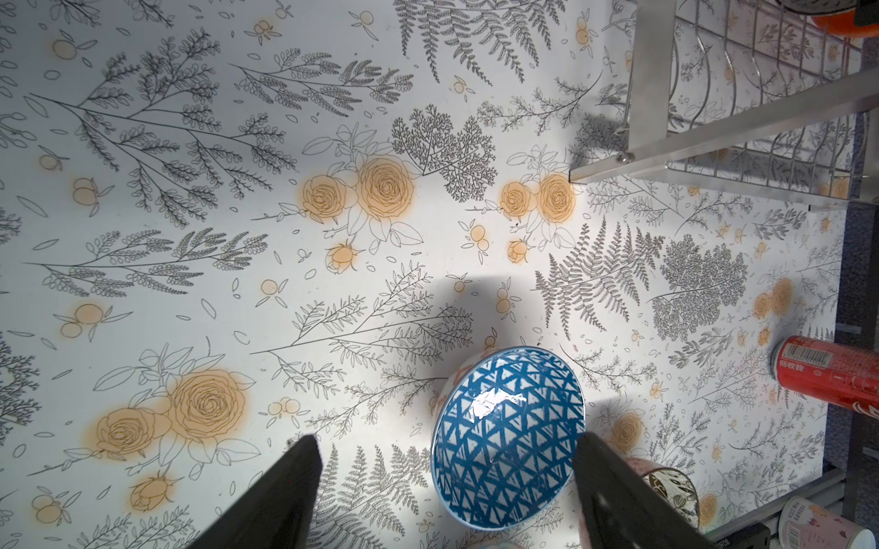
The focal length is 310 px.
- What's the left-right separation from the fingertips to the round blue triangle-patterned bowl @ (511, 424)?
- Right: 5.5 cm.
- Would the hand remain short of the round blue triangle-patterned bowl following a 20 cm forward move along its axis? Reply YES or NO.
- NO.
